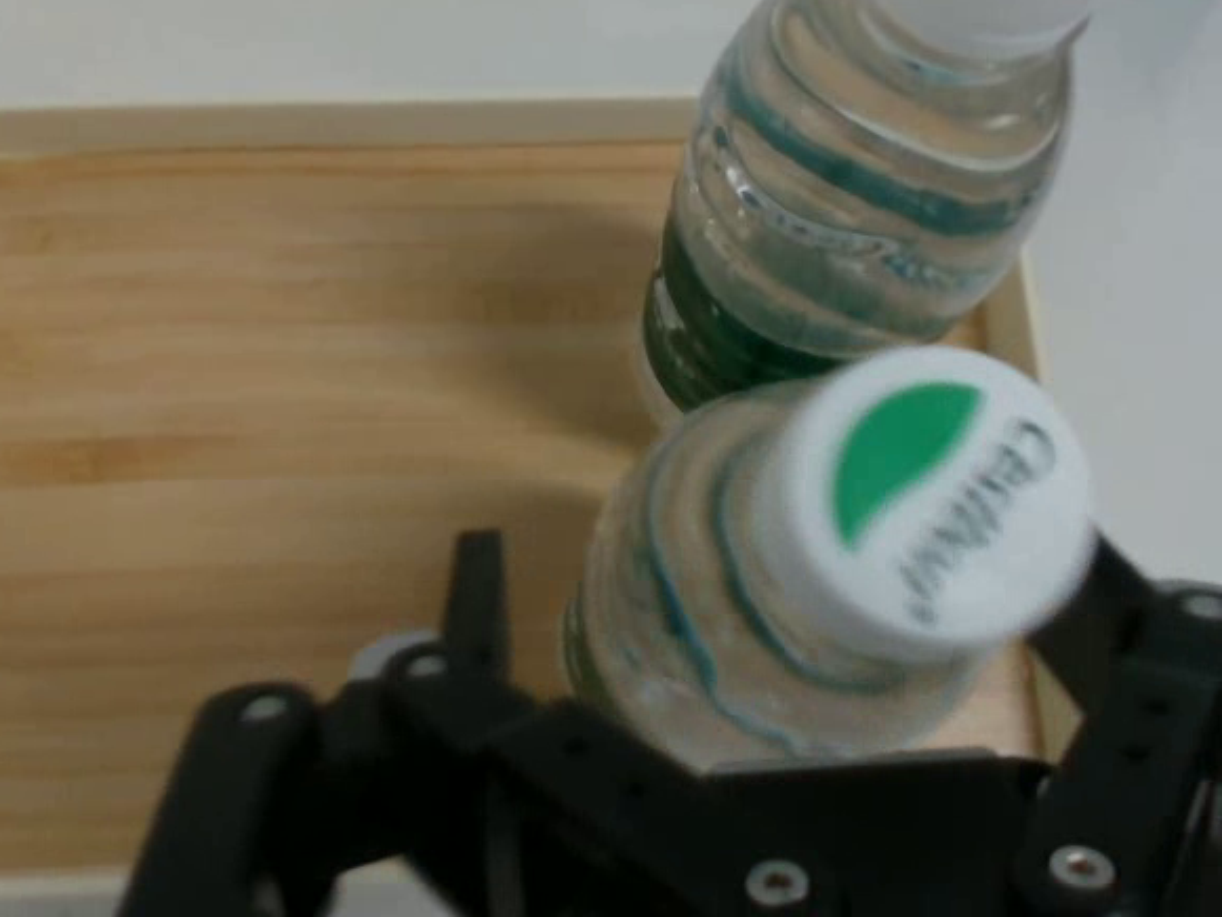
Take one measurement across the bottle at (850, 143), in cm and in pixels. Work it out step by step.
Actual size ≈ 5.6 cm
Endpoints: (704, 88), (1035, 213)
Size in the image = √((1035 - 704)² + (213 - 88)²) = 354 px
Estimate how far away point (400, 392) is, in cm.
32.4
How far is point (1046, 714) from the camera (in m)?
0.309
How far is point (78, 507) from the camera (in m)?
0.314
